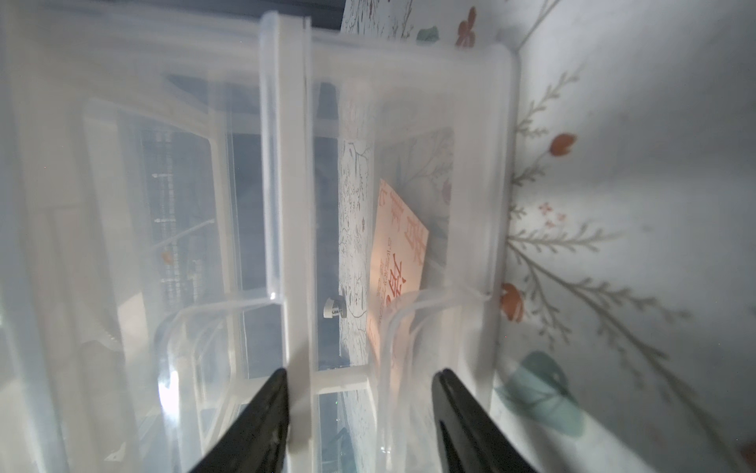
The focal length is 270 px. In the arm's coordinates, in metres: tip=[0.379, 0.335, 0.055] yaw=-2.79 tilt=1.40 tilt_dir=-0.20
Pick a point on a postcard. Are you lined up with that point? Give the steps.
Postcard: at (399, 263)
Spot straight below the gripper: (368, 383)
Offset right in the image ≈ -0.067 m (measured parallel to the ground, though from here the point appears right of the landing spot)
Offset up in the image ≈ 0.037 m
Image right, in the arm's axes = (cos(yaw), sin(yaw)) = (cos(-2.79), sin(-2.79)) = (-0.939, -0.344)
Image up, in the arm's axes = (-sin(yaw), cos(yaw)) = (0.344, -0.939)
Move = offset right · image right + offset up · image up = -0.067 · (-0.939, -0.344) + 0.037 · (0.344, -0.939) = (0.076, -0.012) m
Goal = tip + move = (0.379, 0.335) + (0.076, -0.012) = (0.455, 0.323) m
Distance to move = √(0.076² + (-0.012)²) = 0.077 m
Lined up (within 0.02 m)? 0.077 ≥ 0.02, so no
